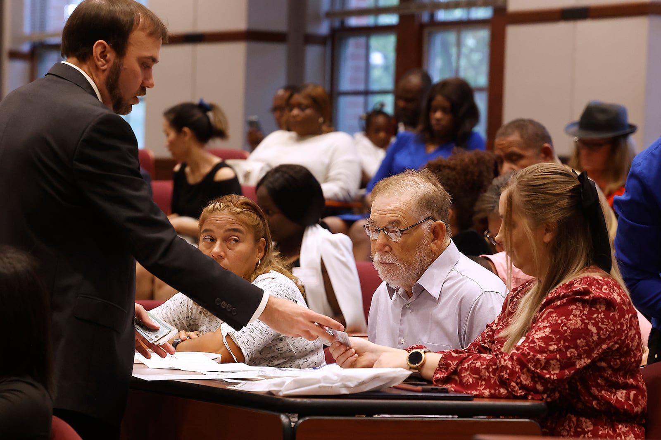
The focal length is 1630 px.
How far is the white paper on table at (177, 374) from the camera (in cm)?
428.5
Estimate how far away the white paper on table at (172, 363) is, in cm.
466.4
